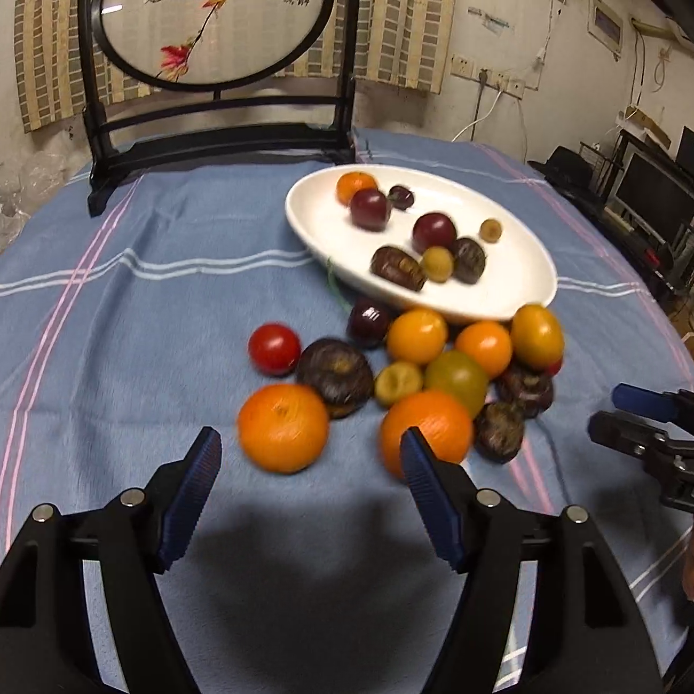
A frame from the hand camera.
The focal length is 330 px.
What's the minimum gripper opening that fits around the orange at x=282, y=425 (cm)? Use a full sentence. -> Width-wise, the orange at x=282, y=425 comes in at 4.1 centimeters.
ok so the white plate and the dark wrinkled fruit at x=392, y=263, which one is further away from the camera in this shot
Use a full sentence. -> Of the white plate and the dark wrinkled fruit at x=392, y=263, the one with the larger depth is the white plate.
The orange at x=282, y=425 is how far from the white plate at x=519, y=275 (cm)? Use a full sentence. -> Measured in 3D, the distance from the white plate at x=519, y=275 to the orange at x=282, y=425 is 26.6 centimeters.
